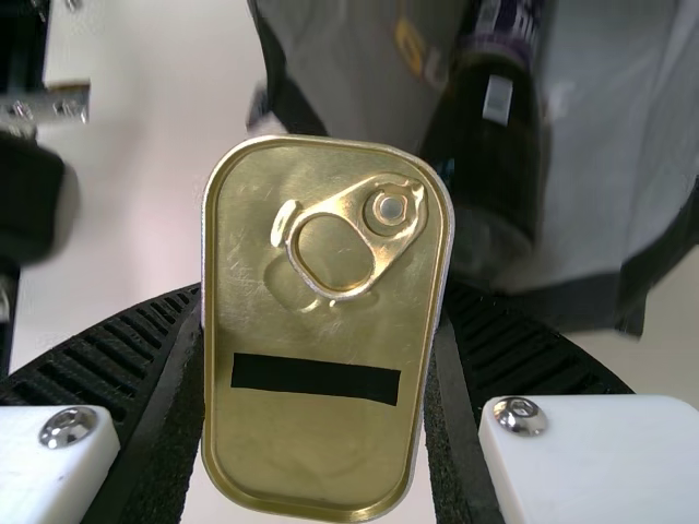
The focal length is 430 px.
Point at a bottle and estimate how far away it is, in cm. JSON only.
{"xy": [482, 144], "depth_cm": 23.8}
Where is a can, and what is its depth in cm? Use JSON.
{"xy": [329, 234], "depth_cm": 9.3}
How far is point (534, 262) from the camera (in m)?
0.229
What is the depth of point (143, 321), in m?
0.095
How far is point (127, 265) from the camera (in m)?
0.294
